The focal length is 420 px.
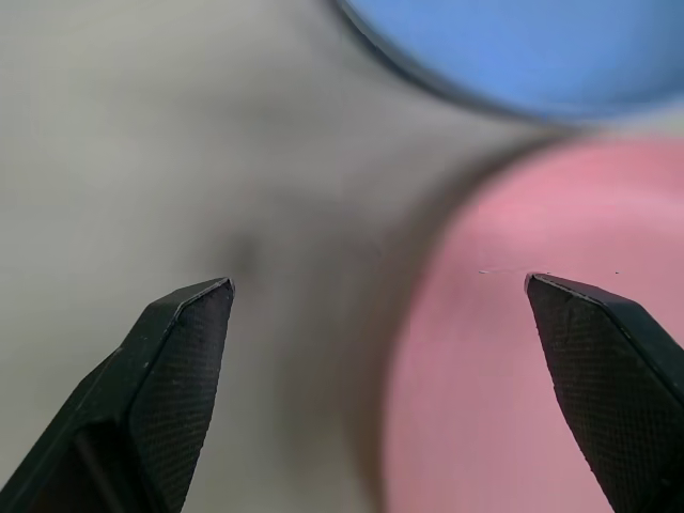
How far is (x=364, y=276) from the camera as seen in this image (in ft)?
0.48

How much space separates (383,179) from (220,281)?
0.09 metres

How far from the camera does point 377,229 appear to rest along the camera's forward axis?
0.505ft

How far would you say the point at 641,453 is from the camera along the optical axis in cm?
6.3

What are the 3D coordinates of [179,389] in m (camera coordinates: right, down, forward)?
(-0.026, 0.023, 0.070)

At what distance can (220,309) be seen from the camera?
94 mm

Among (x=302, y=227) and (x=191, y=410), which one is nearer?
(x=191, y=410)

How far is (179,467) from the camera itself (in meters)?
0.07

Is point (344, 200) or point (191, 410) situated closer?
point (191, 410)

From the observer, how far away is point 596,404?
74 millimetres

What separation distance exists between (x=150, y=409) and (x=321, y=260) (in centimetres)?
9.2

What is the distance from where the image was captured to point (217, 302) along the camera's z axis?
0.300 feet

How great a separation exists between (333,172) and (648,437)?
0.12 metres

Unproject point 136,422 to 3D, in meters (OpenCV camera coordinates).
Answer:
(-0.028, 0.024, 0.059)

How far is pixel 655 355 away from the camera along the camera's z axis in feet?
0.21

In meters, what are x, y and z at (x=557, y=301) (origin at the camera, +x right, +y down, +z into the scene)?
(0.047, 0.010, 0.089)

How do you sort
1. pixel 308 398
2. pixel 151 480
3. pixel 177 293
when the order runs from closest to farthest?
pixel 151 480
pixel 177 293
pixel 308 398

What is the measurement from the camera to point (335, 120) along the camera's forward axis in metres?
0.17

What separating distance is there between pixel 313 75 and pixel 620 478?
157 millimetres

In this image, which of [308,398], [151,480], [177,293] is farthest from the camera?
[308,398]

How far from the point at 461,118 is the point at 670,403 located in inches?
5.34

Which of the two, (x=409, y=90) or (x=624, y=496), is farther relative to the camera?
(x=409, y=90)
